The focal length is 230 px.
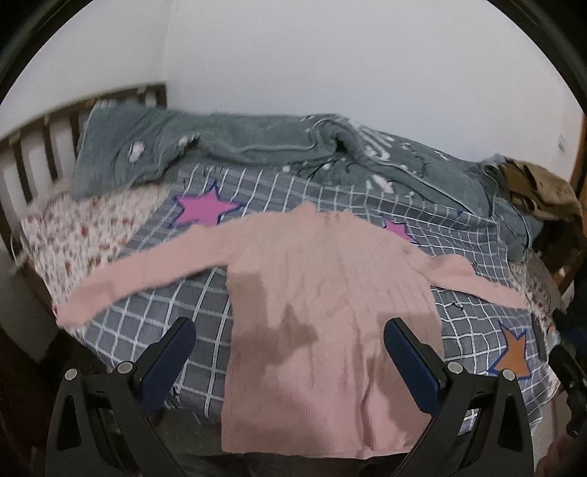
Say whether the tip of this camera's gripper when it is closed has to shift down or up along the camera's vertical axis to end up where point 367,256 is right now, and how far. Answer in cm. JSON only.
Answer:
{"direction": "up", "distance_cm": 3.2}

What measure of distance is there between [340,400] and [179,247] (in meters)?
0.345

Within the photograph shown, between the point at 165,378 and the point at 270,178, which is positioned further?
the point at 270,178

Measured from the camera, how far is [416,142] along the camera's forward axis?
746 mm

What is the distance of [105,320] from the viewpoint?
0.873 feet

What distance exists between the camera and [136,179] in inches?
21.22

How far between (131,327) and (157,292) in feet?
0.233

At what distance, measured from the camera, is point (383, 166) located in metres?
0.580

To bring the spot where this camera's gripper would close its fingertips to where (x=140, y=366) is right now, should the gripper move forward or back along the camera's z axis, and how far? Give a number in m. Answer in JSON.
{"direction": "back", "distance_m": 0.069}

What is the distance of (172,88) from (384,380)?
1.369 m

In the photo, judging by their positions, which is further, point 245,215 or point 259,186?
point 259,186

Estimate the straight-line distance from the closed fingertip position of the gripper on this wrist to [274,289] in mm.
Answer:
198

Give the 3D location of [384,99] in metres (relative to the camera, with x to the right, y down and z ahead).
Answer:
(0.388, -0.641, 0.712)

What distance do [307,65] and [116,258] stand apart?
951 mm

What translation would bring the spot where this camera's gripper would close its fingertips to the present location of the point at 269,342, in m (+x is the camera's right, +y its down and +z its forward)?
(-0.026, 0.075, 0.138)

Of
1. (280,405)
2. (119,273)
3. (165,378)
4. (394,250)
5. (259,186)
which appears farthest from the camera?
(259,186)

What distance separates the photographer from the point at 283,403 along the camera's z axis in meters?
0.235

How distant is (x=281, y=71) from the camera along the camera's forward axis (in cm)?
72.2

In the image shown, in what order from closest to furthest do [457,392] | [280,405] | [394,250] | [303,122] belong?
1. [457,392]
2. [280,405]
3. [394,250]
4. [303,122]

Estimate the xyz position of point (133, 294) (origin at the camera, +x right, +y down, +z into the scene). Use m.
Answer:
(-0.254, 0.063, 0.299)

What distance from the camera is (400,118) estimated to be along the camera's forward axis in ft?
2.444

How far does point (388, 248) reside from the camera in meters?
0.454

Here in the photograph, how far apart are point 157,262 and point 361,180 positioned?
531 mm

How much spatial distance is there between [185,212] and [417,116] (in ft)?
3.119

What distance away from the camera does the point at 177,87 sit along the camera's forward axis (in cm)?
80.3

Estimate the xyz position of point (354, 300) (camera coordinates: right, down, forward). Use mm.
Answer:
(99, 70, 332)
